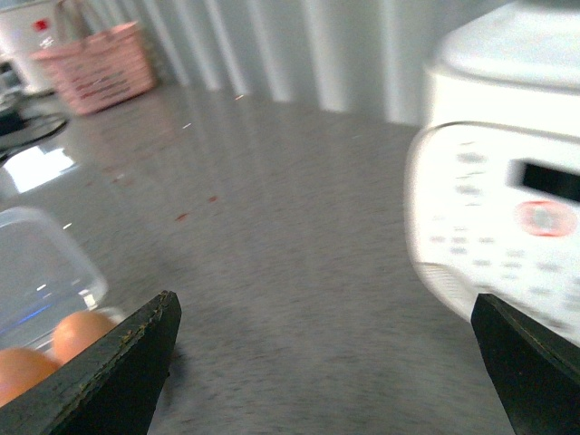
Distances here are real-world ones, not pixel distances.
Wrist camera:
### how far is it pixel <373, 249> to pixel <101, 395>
29.1 cm

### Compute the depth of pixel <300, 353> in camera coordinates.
26.2 cm

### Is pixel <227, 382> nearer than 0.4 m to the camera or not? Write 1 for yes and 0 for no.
1

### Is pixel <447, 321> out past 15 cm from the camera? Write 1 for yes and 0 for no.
1

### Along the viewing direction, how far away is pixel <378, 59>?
52.6 cm

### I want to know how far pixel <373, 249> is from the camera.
33.3 cm

